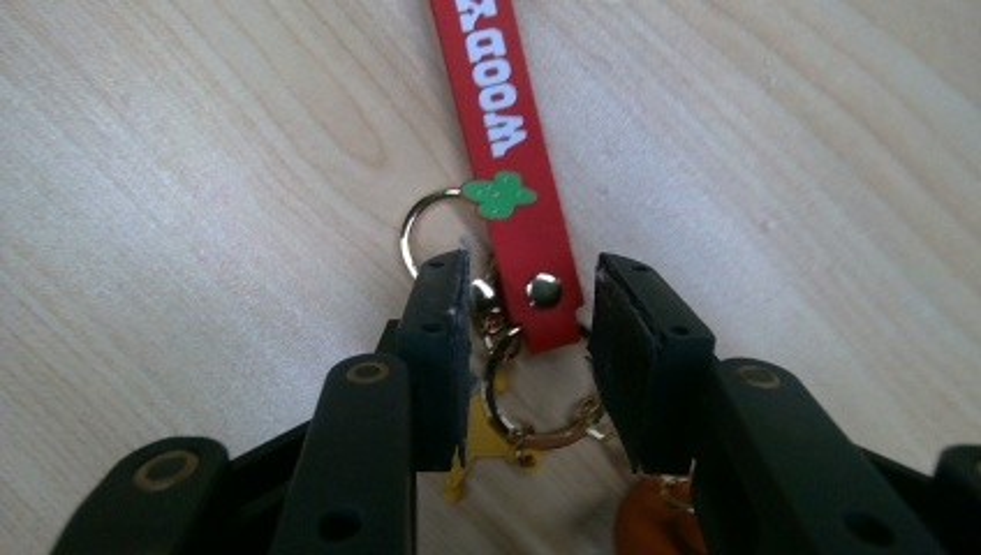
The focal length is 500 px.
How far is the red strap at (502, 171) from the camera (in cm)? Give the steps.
Physical size ≈ 1.5 cm
Edges: (478, 177), (546, 161)
Size in the image = sqrt((546 - 478)^2 + (177 - 161)^2) = 70 px
Depth = focal length * physical size / size in the image = 500 * 1.5 / 70 = 10.7 cm
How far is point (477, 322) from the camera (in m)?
0.110
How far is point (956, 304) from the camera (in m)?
0.127
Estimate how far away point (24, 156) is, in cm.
10.3
